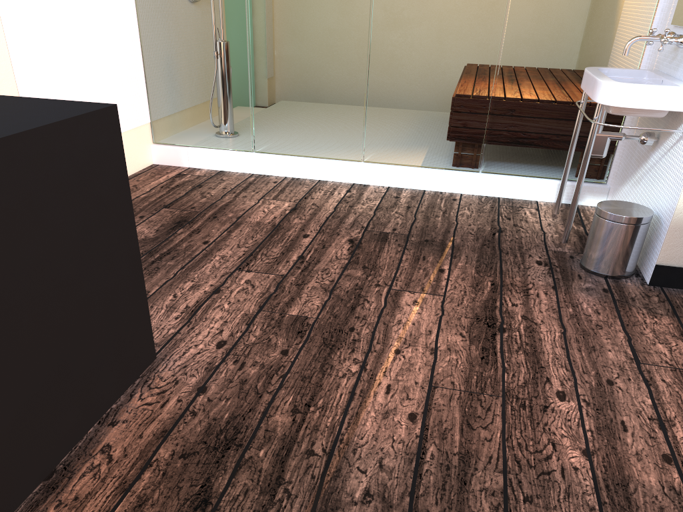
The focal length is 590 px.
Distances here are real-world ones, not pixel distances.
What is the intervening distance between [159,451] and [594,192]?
2.74 metres

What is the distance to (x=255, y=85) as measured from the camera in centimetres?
345

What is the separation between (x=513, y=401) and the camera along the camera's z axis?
1706 millimetres

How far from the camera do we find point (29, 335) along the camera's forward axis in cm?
125

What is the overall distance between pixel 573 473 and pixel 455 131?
7.45 feet

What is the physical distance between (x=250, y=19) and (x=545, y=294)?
222cm

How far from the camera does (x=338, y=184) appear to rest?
11.6 ft

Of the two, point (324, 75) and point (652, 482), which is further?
point (324, 75)

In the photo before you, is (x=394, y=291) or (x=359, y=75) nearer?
(x=394, y=291)

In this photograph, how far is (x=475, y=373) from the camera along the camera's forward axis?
182cm

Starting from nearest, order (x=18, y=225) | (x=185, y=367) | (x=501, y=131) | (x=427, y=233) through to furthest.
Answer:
1. (x=18, y=225)
2. (x=185, y=367)
3. (x=427, y=233)
4. (x=501, y=131)

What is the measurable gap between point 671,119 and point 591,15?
799mm

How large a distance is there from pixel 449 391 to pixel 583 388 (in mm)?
410

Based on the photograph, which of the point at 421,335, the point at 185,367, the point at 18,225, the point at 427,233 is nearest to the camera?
the point at 18,225

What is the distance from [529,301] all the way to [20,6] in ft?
8.14

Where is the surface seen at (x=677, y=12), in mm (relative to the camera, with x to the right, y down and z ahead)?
(1455, -1156, 2556)

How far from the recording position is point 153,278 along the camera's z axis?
233 centimetres

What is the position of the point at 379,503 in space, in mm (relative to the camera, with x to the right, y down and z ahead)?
(89, 518, 1365)

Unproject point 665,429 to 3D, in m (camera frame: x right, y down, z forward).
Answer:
(0.89, 0.41, 1.62)

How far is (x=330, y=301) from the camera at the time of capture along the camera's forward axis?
221 centimetres

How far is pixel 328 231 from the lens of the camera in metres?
2.84

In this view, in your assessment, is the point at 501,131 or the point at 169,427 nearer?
the point at 169,427

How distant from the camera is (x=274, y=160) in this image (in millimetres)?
3608
